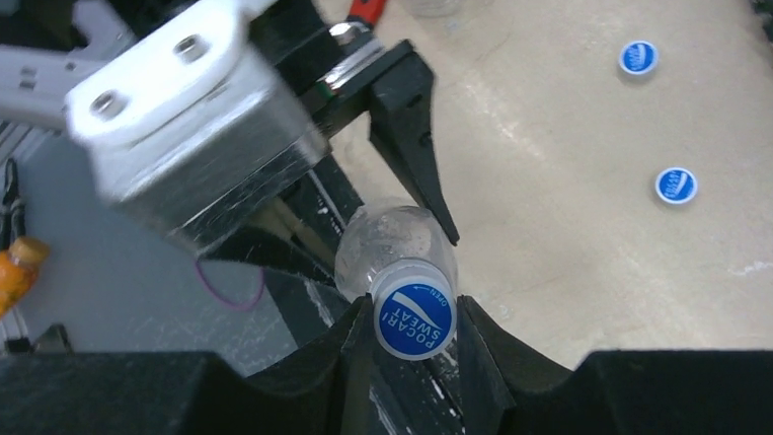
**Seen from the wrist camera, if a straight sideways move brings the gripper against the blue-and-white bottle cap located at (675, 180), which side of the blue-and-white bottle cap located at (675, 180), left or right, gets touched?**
left

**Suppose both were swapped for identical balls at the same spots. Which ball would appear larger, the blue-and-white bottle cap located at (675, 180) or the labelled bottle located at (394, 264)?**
the labelled bottle

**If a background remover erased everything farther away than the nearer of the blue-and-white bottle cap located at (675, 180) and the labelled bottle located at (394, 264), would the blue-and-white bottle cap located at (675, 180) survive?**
no

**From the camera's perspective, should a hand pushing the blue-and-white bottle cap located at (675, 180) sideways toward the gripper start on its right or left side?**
right

